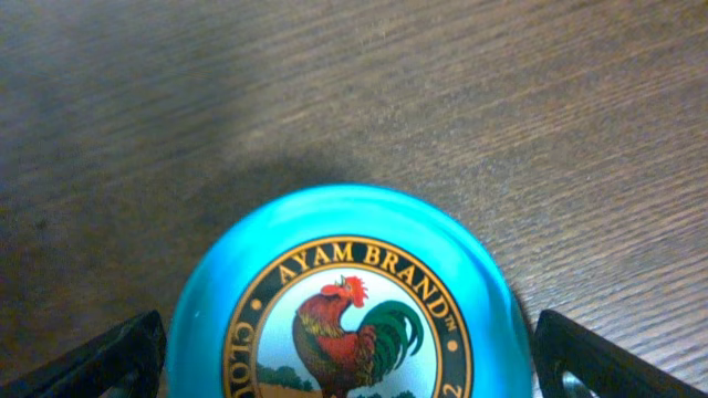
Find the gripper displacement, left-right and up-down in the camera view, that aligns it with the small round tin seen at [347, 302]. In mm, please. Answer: Left: 0 mm and up: 13 mm
